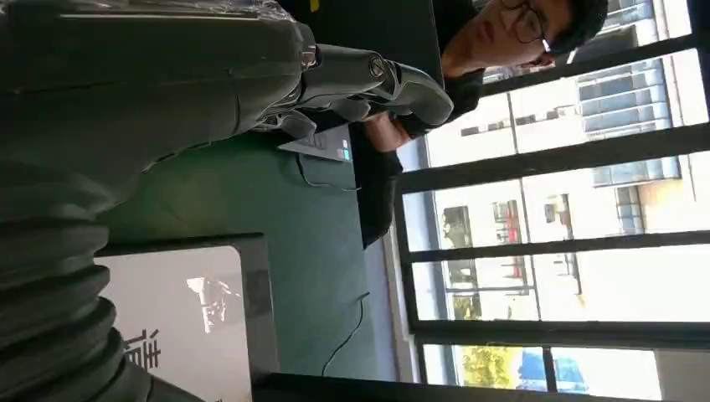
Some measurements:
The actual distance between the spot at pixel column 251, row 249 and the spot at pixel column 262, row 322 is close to 8.2 cm.
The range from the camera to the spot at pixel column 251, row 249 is 38.9 cm.
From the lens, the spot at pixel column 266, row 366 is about 39.3 cm away.
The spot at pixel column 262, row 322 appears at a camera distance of 39.4 cm.
